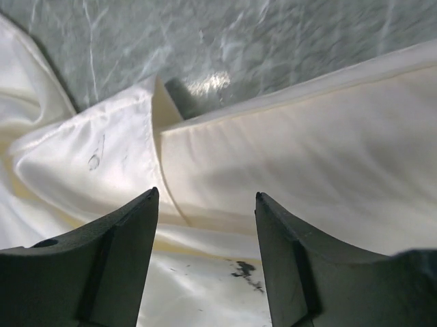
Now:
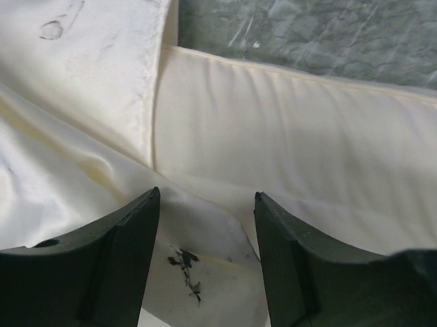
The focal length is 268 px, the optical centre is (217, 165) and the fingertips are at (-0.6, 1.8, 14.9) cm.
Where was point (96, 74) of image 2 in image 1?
[126, 178]
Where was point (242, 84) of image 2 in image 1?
[216, 139]
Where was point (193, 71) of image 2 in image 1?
[179, 147]
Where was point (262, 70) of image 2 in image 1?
[229, 119]
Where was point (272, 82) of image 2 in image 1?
[238, 125]
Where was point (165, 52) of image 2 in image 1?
[158, 143]
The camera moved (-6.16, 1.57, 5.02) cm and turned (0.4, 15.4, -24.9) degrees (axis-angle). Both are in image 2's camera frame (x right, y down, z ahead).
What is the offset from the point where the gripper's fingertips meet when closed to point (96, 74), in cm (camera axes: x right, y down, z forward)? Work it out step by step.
Match in image 1: (126, 178)
Lens distortion: small
Without the rotation = (126, 178) rotated by (-0.4, -15.4, 24.9) degrees = (41, 120)
Parallax in x = 41 - 96 = -55 px
Pixels from centre = 41 - 217 = -176 px
Depth = (focal length * move right - pixels from centre * move ahead) / parallax = (268 * (-6.16) - (-176) * 5.02) / (-55) = (-1650.88 - (-883.52)) / (-55) = -767.36 / (-55) = 14.0 cm
Right of the camera = (x - centre x) * depth / focal length = (96 - 217) * 14.0 / 268 = -6.3 cm
Down from the camera = (y - centre y) * depth / focal length = (74 - 165) * 14.0 / 268 = -4.8 cm
Offset = (right, down, depth) - fingertips = (-6.3, -4.8, 14.0) - (-0.6, 1.8, 14.9) = (-5.7, -6.6, -0.9) cm
Would the fingertips close on that exact spot? no
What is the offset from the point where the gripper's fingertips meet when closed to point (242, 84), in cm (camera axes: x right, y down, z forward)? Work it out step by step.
Match in image 1: (216, 139)
Lens distortion: small
Without the rotation = (216, 139) rotated by (-0.4, -15.4, 24.9) degrees = (156, 126)
Parallax in x = 156 - 242 = -86 px
Pixels from centre = 156 - 217 = -61 px
Depth = (focal length * move right - pixels from centre * move ahead) / parallax = (268 * (-6.16) - (-61) * 5.02) / (-86) = (-1650.88 - (-306.22)) / (-86) = -1344.66 / (-86) = 15.6 cm
Right of the camera = (x - centre x) * depth / focal length = (242 - 217) * 15.6 / 268 = 1.5 cm
Down from the camera = (y - centre y) * depth / focal length = (84 - 165) * 15.6 / 268 = -4.7 cm
Offset = (right, down, depth) - fingertips = (1.5, -4.7, 15.6) - (-0.6, 1.8, 14.9) = (2.1, -6.5, 0.7) cm
Would the fingertips close on that exact spot? no
